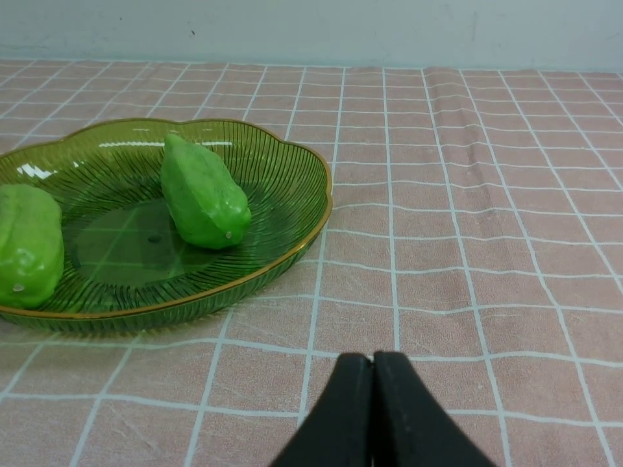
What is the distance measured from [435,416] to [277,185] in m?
0.38

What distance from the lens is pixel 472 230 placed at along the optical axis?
1.418ft

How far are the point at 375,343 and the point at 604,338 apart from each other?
135 millimetres

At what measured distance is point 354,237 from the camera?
0.43m

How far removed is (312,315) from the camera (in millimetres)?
357

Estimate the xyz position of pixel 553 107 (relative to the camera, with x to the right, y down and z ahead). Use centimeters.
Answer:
(26.3, -13.7, 62.9)

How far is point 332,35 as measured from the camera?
28.67 inches

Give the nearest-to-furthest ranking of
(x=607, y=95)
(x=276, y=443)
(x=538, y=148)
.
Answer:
(x=276, y=443)
(x=538, y=148)
(x=607, y=95)

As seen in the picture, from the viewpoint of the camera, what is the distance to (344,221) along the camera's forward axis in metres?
0.45

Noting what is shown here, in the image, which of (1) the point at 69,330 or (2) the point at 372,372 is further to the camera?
(1) the point at 69,330

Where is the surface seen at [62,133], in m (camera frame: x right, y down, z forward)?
(-0.233, -0.094, 0.576)

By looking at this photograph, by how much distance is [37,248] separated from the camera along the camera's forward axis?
347mm

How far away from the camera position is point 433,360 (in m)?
0.32

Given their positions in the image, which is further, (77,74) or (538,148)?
(77,74)

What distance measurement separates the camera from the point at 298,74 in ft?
2.35

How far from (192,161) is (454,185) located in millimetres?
216

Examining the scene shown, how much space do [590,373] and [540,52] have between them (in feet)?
1.73
